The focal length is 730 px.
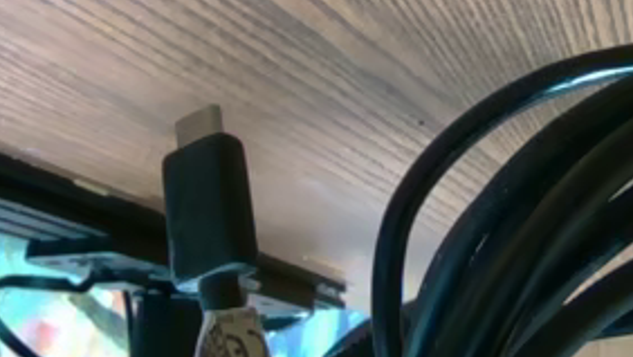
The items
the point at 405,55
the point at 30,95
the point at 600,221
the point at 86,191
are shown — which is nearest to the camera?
the point at 600,221

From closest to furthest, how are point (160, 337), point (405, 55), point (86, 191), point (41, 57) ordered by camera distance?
point (405, 55) → point (41, 57) → point (86, 191) → point (160, 337)

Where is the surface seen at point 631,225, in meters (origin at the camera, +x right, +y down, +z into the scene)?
(0.038, 0.006, 0.082)

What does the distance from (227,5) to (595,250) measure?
0.468ft

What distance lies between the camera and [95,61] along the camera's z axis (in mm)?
243

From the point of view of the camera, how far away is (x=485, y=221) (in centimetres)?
8.9

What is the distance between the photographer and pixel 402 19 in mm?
198

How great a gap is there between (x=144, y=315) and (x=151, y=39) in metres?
0.246

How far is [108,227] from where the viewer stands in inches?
15.06

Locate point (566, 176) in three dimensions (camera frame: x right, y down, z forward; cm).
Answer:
(3.0, 0.0, 8.3)

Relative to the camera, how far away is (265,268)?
49.4cm

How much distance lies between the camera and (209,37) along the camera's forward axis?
0.721 feet

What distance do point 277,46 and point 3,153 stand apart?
0.170m

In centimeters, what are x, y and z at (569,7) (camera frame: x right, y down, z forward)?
(6.6, -4.4, 18.3)

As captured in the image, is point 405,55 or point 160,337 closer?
point 405,55

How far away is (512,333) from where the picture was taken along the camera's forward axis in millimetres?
84

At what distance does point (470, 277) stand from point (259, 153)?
22.9cm

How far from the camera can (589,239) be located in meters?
0.083

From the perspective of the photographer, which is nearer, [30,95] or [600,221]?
[600,221]

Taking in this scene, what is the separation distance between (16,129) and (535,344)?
0.882 feet

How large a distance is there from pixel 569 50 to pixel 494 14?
2.9 centimetres

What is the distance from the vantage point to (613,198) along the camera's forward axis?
0.083 metres
